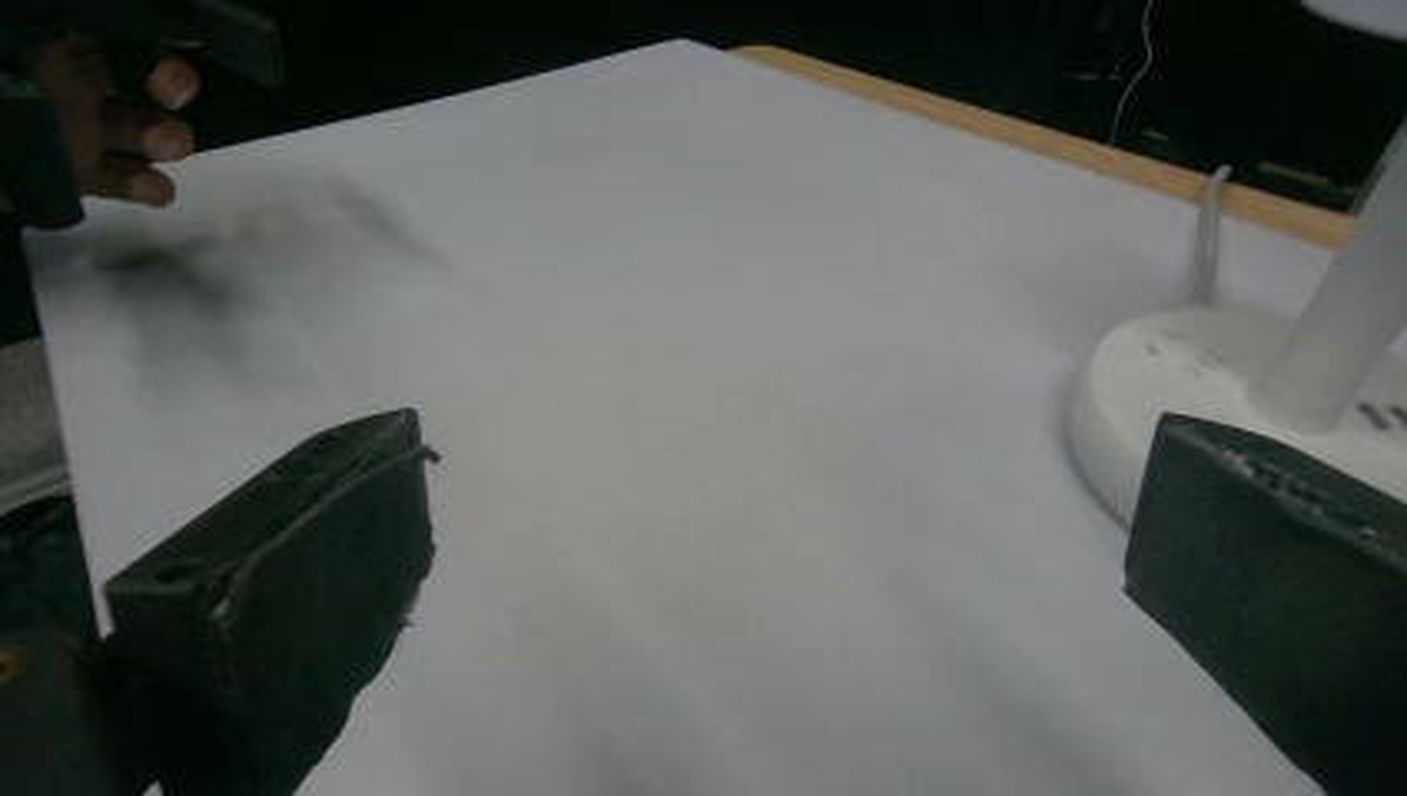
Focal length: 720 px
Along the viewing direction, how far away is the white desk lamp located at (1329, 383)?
Roughly 204 mm.

